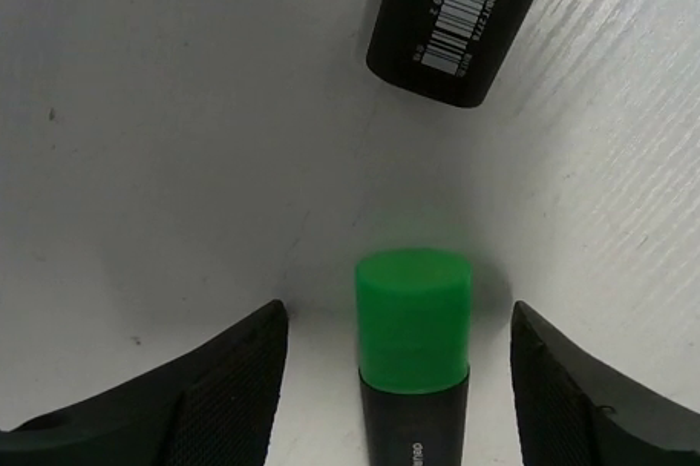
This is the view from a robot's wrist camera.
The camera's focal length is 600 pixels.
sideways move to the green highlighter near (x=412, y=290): Right 4 mm.
